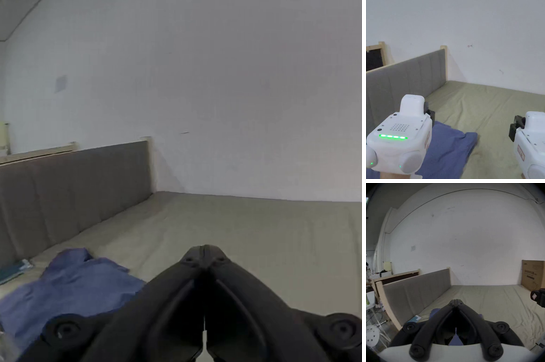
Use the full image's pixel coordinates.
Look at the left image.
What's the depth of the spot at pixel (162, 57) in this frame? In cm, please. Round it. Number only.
114
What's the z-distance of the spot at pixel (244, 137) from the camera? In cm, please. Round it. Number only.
106
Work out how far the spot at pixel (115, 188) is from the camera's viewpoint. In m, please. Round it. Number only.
1.03
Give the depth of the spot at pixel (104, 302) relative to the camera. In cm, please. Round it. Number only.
44
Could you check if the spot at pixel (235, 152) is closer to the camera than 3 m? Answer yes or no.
yes
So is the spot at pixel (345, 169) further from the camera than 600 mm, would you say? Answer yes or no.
yes
